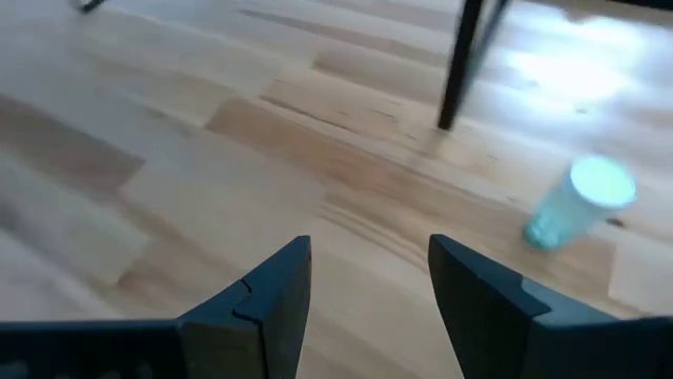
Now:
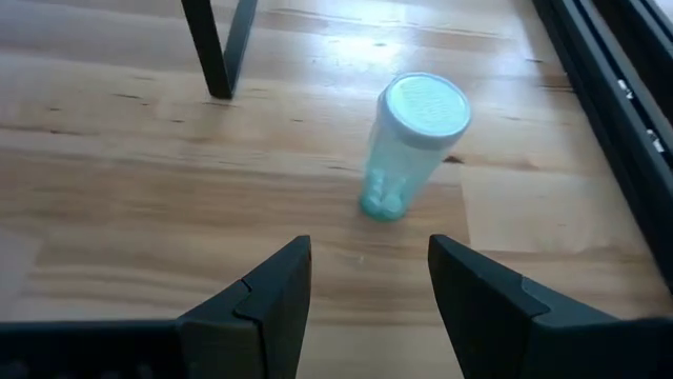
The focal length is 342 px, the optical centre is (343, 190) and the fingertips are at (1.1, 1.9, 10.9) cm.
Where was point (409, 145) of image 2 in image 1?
[577, 203]
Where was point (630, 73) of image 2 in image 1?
out of view
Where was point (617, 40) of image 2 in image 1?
out of view
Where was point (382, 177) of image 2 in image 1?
[548, 218]
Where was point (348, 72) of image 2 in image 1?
[546, 129]
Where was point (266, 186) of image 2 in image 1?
[459, 197]
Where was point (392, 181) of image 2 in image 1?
[555, 223]
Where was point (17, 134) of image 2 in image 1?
[322, 124]
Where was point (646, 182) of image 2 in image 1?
out of view
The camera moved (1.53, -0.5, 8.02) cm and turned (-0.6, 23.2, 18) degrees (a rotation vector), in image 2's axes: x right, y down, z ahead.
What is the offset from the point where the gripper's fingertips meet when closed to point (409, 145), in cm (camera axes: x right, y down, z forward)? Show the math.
Match in image 1: (577, 203)
Lens distortion: small, but the point shifts too little to triangulate reliably
Estimated depth ≈ 10.2 cm
Right of the camera = (x − centre x) × depth ÷ focal length = (409 − 343) × 10.2 ÷ 342 = 2.0 cm
Down from the camera = (y − centre y) × depth ÷ focal length = (145 − 190) × 10.2 ÷ 342 = -1.3 cm
Offset = (right, down, depth) − fingertips = (2.0, -1.3, 10.2) − (1.1, 1.9, 10.9) = (0.9, -3.2, -0.7) cm
Would closing now pinch that exact spot? no
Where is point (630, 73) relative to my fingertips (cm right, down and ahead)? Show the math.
Match in image 1: out of view, so can't triangulate
Estimated depth ≈ 19.5 cm
Right of the camera ≈ 16.6 cm
Down from the camera ≈ -6.8 cm
Offset = (right, down, depth) − fingertips = (16.6, -6.8, 19.5) − (1.1, 1.9, 10.9) = (15.5, -8.7, 8.6) cm
Would closing now pinch that exact spot? no
